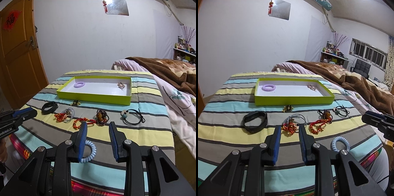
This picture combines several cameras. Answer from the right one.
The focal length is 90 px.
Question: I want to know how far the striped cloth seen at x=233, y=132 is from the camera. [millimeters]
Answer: 165 mm.

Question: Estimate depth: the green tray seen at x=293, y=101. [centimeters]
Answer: 28.5 cm.

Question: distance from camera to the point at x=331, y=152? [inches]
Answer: 2.7 in.

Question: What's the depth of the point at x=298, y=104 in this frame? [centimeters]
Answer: 29.6 cm.

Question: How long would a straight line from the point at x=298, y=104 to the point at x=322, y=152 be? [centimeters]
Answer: 23.3 cm.

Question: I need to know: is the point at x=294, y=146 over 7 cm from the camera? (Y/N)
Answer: Y.

